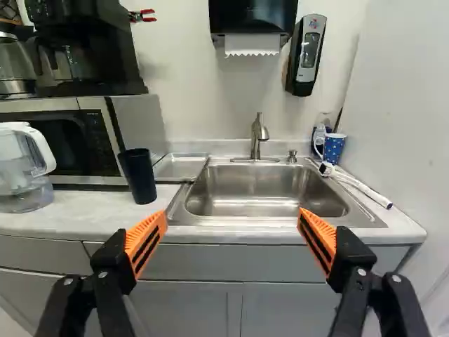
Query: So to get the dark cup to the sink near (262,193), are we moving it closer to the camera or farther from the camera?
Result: Farther.
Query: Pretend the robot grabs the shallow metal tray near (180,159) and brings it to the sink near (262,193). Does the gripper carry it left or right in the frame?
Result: Right.
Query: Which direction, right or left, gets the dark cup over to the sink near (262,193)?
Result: Right.
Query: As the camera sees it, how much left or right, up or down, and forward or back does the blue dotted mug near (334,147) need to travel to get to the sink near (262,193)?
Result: 29.8 cm to the left, 21.3 cm down, 10.2 cm forward.
